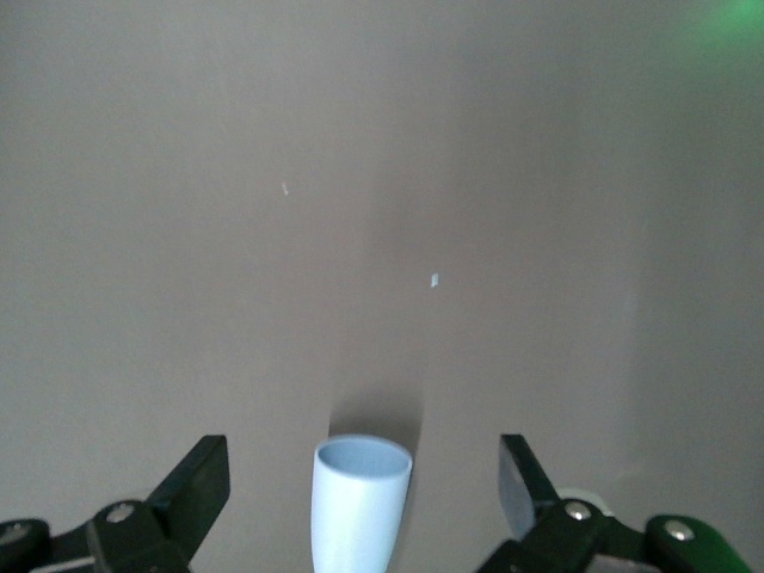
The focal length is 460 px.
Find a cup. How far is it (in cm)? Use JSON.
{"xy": [370, 518], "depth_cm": 34.8}
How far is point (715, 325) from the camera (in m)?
0.46
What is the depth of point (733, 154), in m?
0.48
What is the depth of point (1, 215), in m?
0.37
